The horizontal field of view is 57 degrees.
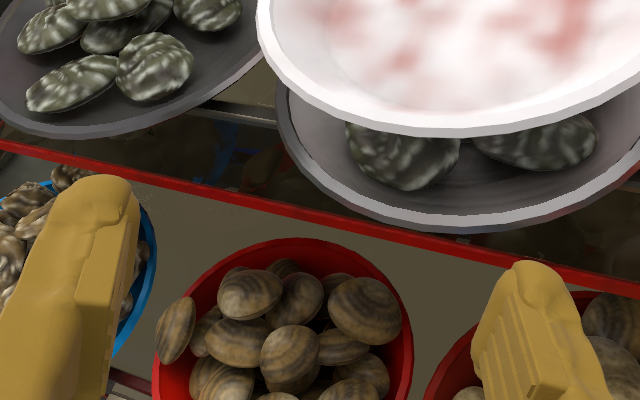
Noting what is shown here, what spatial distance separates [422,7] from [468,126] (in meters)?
0.165

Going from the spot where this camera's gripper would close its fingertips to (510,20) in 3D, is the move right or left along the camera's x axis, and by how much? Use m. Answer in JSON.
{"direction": "right", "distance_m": 0.141}

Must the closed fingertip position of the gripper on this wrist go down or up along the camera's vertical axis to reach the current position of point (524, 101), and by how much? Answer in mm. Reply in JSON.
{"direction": "up", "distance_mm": 80}

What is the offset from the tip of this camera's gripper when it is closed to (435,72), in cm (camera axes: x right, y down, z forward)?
(8.3, -10.8, 28.5)

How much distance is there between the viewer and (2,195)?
5.155ft

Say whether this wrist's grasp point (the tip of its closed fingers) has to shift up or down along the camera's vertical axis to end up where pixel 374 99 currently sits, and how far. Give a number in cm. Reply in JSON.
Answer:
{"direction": "up", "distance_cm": 8.6}

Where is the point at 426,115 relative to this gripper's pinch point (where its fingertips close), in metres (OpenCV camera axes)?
(0.067, -0.070, 0.234)

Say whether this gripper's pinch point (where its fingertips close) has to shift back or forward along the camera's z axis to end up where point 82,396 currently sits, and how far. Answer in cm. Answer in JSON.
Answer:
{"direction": "back", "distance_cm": 3.5}

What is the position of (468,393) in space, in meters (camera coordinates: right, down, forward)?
(0.170, 0.221, 0.677)

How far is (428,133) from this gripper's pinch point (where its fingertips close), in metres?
0.228

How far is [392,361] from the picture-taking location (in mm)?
736

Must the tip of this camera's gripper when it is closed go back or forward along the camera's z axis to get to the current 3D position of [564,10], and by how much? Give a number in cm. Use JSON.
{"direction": "forward", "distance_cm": 29.4}

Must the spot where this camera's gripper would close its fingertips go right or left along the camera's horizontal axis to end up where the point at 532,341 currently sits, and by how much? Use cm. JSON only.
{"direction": "right", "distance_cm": 4.1}

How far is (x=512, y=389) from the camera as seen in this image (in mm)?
111

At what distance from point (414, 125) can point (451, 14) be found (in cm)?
14.9

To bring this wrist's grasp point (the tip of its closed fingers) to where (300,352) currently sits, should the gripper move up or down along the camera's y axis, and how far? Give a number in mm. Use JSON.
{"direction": "down", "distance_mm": 160}

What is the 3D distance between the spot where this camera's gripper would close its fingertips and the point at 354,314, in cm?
58.4

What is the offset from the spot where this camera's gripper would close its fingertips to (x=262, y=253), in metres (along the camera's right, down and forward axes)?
(-0.082, 0.059, 0.716)

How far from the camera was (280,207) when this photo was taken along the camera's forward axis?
67.0 centimetres

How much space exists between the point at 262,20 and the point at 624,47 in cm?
24.4
